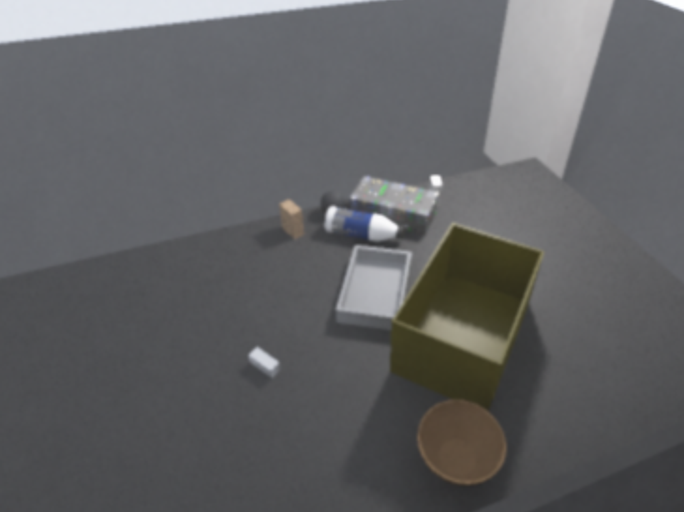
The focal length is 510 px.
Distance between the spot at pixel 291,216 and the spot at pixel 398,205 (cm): 24.6 cm
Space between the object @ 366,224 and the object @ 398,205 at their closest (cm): 1.9 cm
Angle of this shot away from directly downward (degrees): 47 deg
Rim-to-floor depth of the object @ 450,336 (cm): 13.6 cm
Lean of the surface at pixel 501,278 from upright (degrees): 0 deg
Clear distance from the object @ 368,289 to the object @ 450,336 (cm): 2.3 cm
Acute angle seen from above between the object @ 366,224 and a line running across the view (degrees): 19 deg
